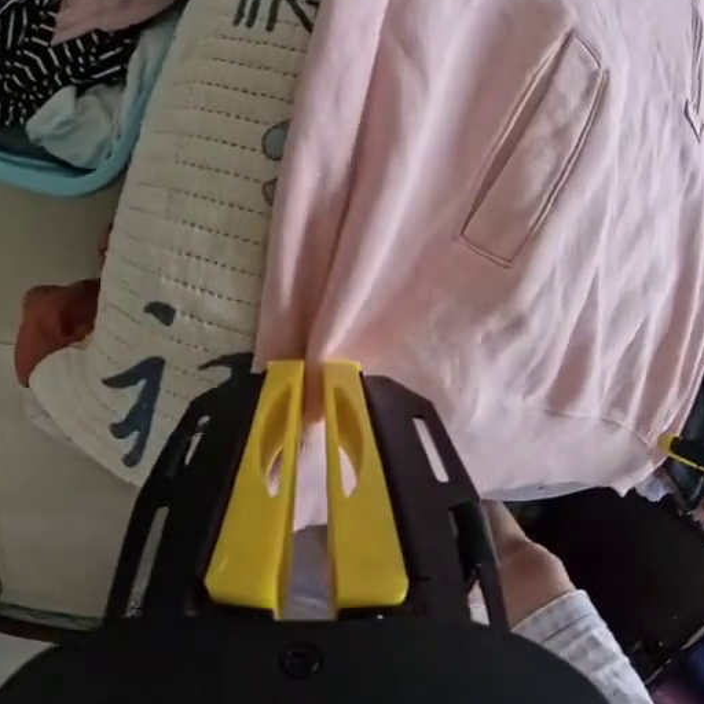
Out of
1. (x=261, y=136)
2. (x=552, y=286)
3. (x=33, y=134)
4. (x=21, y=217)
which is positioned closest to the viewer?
(x=261, y=136)

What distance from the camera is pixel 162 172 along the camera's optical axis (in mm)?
165

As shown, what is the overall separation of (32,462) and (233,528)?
0.891 meters

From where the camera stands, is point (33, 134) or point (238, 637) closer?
point (238, 637)

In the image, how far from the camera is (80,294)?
29.6 cm

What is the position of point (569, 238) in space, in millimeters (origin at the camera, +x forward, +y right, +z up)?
(209, 133, 68)

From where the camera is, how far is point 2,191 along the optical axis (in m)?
0.451

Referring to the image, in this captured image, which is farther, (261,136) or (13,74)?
(13,74)

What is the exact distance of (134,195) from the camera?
0.570 ft

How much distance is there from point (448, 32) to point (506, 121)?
0.056 m

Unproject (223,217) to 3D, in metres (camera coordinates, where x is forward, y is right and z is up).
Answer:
(0.164, -0.058, 0.062)

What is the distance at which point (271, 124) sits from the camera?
15.5 centimetres

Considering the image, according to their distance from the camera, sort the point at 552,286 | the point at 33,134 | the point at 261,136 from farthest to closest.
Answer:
the point at 33,134 > the point at 552,286 > the point at 261,136

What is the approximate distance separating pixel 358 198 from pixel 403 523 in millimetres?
130

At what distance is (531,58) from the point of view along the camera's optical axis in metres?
0.171

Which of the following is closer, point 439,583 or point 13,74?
point 439,583

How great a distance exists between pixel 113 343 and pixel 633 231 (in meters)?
0.366

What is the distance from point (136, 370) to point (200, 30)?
18.5 cm

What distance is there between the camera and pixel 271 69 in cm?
15.0

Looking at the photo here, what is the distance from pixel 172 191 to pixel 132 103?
0.299 m

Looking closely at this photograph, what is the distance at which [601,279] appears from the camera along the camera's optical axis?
247mm

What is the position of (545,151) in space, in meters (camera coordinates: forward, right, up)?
(0.187, 0.111, 0.111)

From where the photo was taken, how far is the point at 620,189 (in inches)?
8.92
